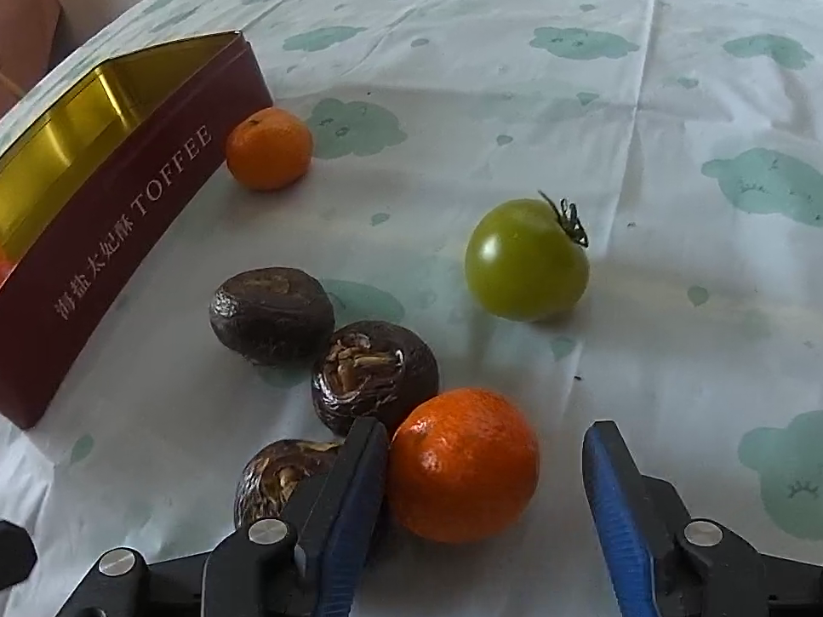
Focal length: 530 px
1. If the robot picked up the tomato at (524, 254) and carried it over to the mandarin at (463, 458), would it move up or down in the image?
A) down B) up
A) down
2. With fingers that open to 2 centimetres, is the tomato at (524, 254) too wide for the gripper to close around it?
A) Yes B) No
A) Yes
